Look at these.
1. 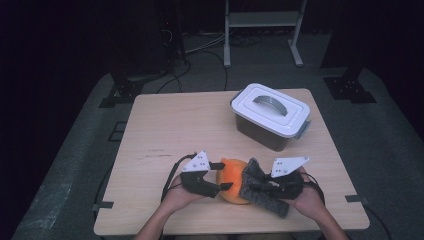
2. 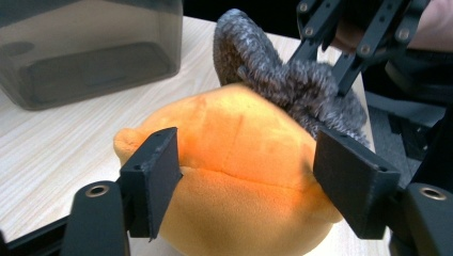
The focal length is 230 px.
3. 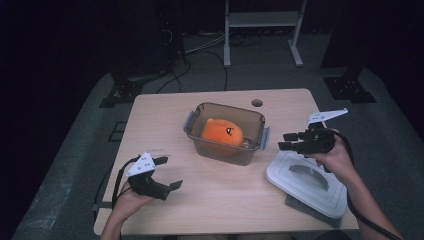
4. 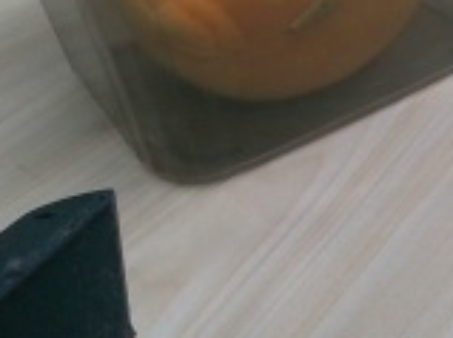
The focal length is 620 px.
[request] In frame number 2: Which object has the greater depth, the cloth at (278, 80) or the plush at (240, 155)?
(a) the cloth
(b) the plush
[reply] a
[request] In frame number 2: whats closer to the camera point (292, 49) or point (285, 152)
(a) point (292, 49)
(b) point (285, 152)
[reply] b
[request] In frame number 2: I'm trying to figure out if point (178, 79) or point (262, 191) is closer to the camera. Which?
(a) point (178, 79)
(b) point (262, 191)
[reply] b
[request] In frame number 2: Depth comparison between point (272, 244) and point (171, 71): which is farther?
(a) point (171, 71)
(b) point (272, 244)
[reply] a
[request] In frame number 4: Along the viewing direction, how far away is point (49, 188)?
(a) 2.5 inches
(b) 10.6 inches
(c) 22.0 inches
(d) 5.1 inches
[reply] b
